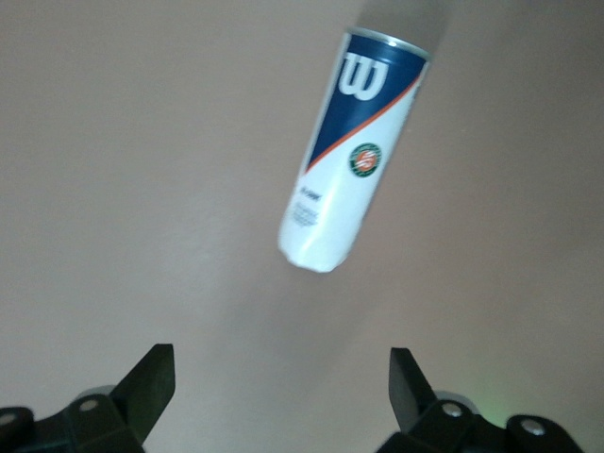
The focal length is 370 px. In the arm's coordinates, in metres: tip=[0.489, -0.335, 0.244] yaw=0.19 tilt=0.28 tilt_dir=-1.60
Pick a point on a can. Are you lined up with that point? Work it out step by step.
Can: at (378, 73)
Spot straight below the gripper: (305, 227)
Error right in the picture: about 0.058 m
Error up in the picture: about 0.128 m
Picture right, in the arm's axes = (cos(yaw), sin(yaw)) = (cos(0.19), sin(0.19)) = (0.982, 0.189)
Picture up, in the arm's axes = (-sin(yaw), cos(yaw)) = (-0.189, 0.982)
Move = error right * picture right + error up * picture up = 0.058 * (0.982, 0.189) + 0.128 * (-0.189, 0.982) = (0.033, 0.137) m
Target = tip + move = (0.489, -0.335) + (0.033, 0.137) = (0.522, -0.198) m
Distance to move = sqrt(0.033^2 + 0.137^2) = 0.141 m
Lined up (within 0.02 m)? 0.141 >= 0.02, so no
